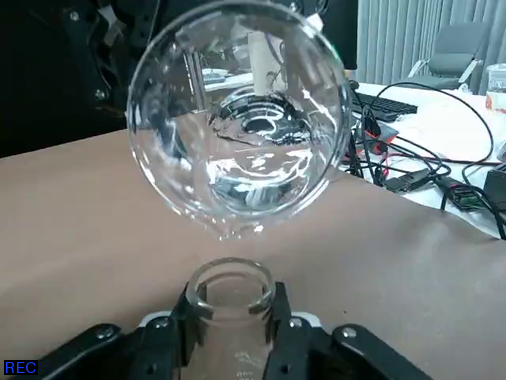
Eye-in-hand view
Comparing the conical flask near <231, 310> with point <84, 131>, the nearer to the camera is the conical flask near <231, 310>.
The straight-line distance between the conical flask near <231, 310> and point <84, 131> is 1159 mm.
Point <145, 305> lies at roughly 346 mm from the camera.
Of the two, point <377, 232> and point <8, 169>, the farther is point <8, 169>.
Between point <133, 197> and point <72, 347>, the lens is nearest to point <72, 347>.
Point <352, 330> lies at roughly 104 mm from the camera.
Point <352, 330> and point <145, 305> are 299 mm apart.
